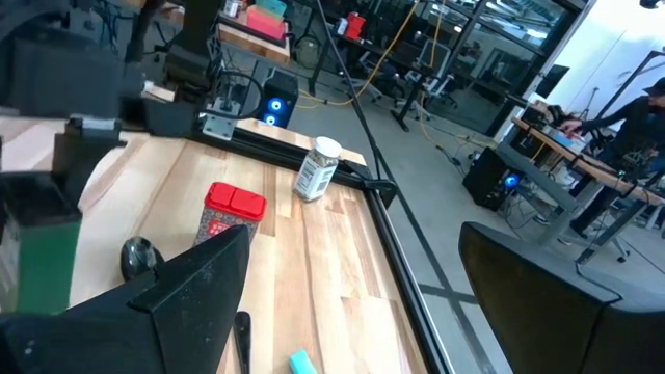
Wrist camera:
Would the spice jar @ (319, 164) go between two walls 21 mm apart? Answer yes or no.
No
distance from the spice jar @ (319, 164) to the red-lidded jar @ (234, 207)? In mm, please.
211 mm
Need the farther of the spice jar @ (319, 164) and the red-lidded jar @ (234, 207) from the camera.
The spice jar
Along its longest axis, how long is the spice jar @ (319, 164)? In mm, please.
112 mm
